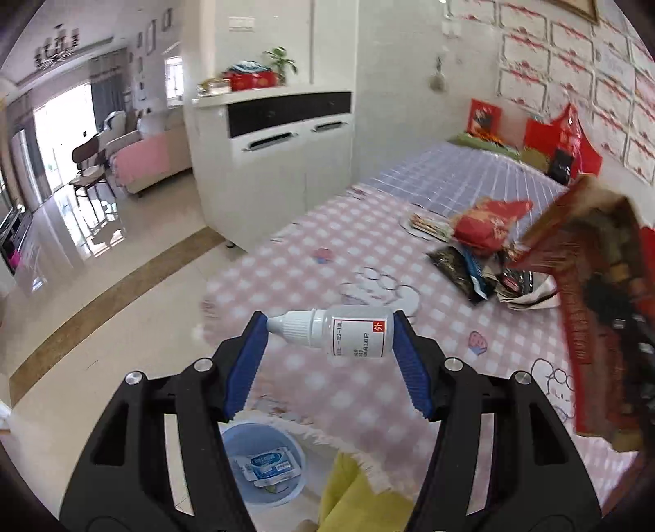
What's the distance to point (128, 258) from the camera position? about 129.4 cm
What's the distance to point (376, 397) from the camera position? about 15.9 cm
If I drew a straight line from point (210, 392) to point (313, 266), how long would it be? about 20.6 cm
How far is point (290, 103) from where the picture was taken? about 100.6 cm
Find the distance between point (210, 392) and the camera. about 6.2 cm
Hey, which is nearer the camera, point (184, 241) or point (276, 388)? point (276, 388)
